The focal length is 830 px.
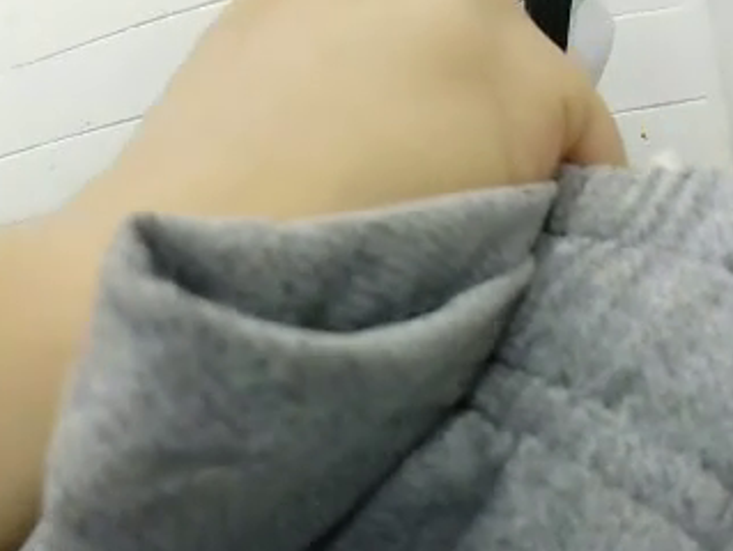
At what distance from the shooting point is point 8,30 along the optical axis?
1654mm

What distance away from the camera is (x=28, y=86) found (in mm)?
1690

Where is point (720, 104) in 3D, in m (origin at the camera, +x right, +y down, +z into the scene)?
(0.722, -0.361, 1.579)

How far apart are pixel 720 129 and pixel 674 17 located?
24.7 cm

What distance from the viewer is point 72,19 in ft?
5.392

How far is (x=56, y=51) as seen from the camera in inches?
65.58

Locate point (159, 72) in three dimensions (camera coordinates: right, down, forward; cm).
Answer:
(-42.4, -43.1, 167.0)

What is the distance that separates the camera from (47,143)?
1.723m

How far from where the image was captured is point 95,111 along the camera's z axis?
169.7 cm

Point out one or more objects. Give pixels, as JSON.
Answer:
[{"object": "grey cloth", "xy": [587, 499]}]

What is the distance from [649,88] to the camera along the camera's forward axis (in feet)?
5.218

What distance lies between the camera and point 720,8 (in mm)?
1503
